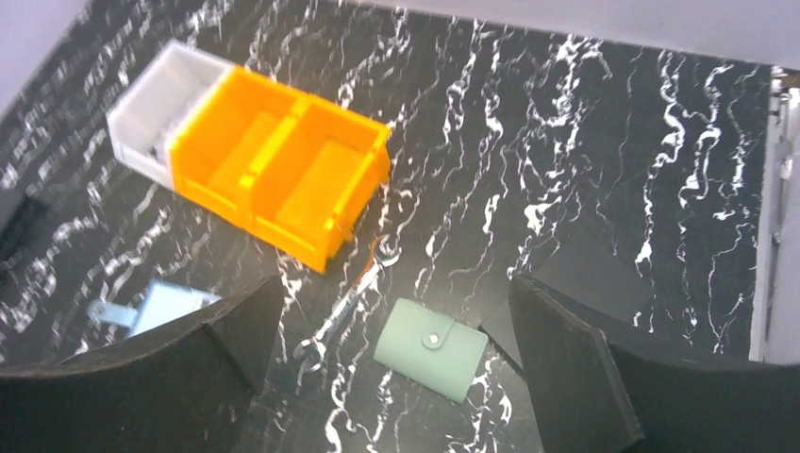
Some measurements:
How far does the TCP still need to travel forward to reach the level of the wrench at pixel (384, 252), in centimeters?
About 21.9 cm
